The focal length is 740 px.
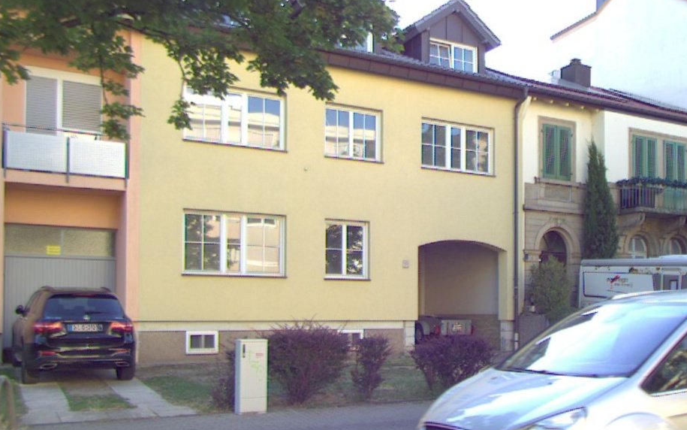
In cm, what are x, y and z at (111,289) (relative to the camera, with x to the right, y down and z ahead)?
(-559, 177, 1847)

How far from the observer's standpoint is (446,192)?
21.3 metres

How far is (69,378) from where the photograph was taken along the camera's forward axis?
1335 centimetres

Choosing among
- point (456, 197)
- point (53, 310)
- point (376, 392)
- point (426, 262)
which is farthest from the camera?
point (426, 262)

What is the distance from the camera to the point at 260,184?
19.0 m

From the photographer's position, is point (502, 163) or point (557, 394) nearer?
point (557, 394)

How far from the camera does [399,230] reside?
67.3ft

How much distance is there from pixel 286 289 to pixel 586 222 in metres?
9.96

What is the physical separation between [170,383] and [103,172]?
6.72 meters

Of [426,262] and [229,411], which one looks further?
[426,262]

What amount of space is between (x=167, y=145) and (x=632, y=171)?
14.0m

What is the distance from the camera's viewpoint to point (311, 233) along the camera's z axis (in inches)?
763

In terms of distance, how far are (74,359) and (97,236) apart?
30.7 feet

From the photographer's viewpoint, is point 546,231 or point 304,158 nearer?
point 304,158

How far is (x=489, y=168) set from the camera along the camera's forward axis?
22179 millimetres

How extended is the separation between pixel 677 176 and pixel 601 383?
20.7 meters

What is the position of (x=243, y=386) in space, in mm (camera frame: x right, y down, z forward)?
(-1409, 2339, 10524)

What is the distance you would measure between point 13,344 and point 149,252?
137 inches

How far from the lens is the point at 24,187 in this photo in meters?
17.8

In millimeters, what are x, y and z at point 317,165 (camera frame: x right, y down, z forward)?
(-633, -1238, 19706)

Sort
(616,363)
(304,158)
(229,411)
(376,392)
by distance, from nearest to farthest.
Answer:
(616,363) < (229,411) < (376,392) < (304,158)

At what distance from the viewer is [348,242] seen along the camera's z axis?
20045 millimetres

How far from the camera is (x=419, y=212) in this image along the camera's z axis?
2085 centimetres
